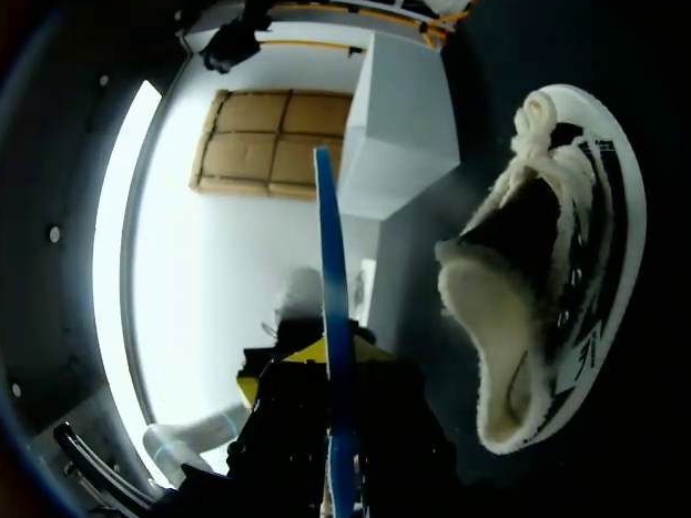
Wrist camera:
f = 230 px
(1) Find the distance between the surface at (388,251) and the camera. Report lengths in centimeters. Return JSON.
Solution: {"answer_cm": 57.3}
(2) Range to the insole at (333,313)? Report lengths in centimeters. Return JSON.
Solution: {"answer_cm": 8.2}
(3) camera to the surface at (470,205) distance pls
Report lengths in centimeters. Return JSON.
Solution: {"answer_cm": 25.5}
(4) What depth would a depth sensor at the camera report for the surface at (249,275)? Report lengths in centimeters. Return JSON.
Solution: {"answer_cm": 143.2}
